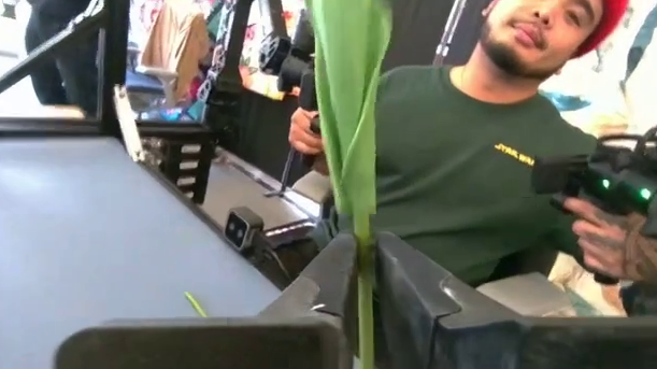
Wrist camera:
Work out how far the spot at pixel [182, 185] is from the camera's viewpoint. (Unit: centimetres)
86.2 centimetres.

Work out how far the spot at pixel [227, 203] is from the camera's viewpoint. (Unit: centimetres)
244.3 centimetres.

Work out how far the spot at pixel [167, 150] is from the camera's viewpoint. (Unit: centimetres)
80.0 centimetres.

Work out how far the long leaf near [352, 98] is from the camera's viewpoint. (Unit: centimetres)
9.9 centimetres.

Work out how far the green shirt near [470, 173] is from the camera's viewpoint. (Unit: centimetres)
53.3 centimetres.

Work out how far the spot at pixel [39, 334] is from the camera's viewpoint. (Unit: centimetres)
29.2 centimetres.

